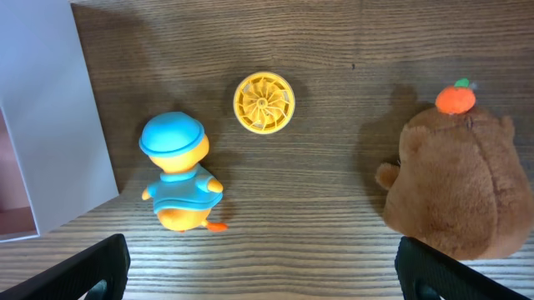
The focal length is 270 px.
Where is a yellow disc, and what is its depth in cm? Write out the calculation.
Pixel: (264, 97)
Edge pixels: (264, 72), (264, 133)
Size in the image = 133 − 72 = 61 px
Real size ≈ 5.1 cm
Distance = focal length × real size ÷ size in the image = 270 × 5.1 ÷ 61 = 22.6 cm
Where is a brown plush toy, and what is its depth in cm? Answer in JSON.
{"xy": [460, 201], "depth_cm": 17.2}
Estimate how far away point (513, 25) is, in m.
0.222
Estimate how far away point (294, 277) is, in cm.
27.4
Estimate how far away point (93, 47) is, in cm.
25.6
